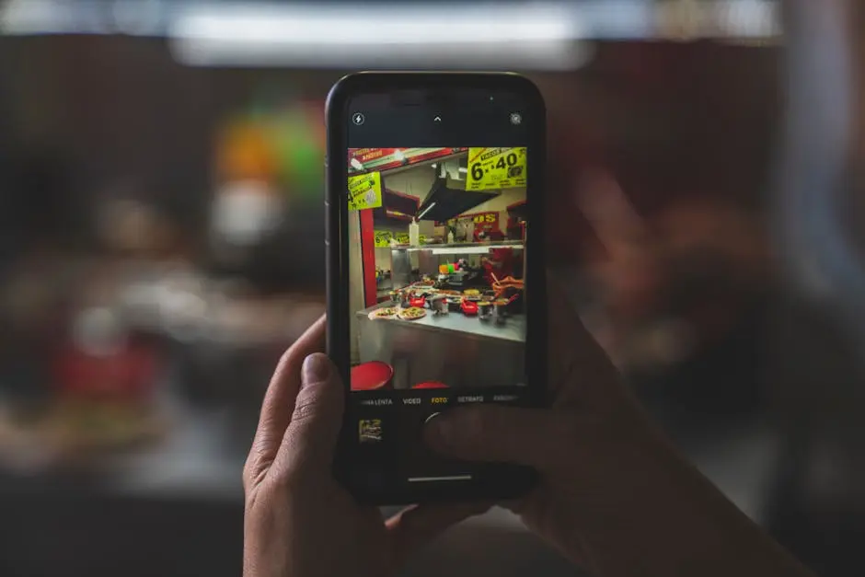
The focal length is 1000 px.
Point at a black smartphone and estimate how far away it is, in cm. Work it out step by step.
Position in the image: (432, 271)
Opposite edges: (421, 500), (444, 73)
Apparent span = √((444 - 421)² + (500 - 73)²) = 428 px
True span ≈ 15.3 cm
Distance = focal length × true span / apparent span = 1000 × 15.3 / 428 = 35.7 cm
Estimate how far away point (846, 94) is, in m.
0.522
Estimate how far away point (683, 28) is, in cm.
53.4
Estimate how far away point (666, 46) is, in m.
0.538
